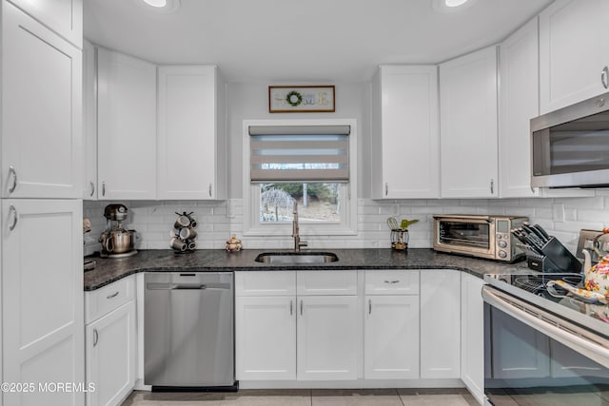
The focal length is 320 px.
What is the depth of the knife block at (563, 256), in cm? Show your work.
Edge pixels: (543, 264), (582, 264)
True size ≈ 20.6 cm
Size in the image = 582 − 543 = 39 px
Distance from the camera = focal length × true size / size in the image = 320 × 20.6 / 39 = 169.0 cm
